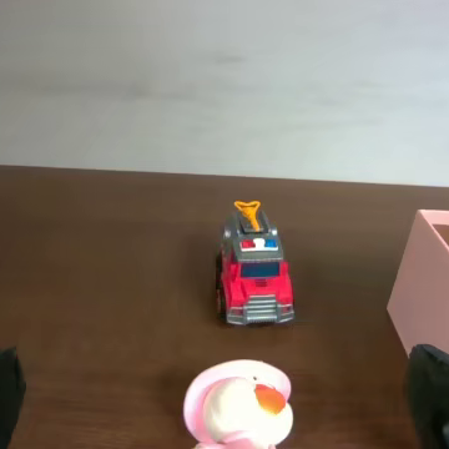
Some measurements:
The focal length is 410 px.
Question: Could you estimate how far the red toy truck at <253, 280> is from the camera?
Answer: 33.5 cm.

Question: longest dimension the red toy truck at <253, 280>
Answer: 10.8 cm.

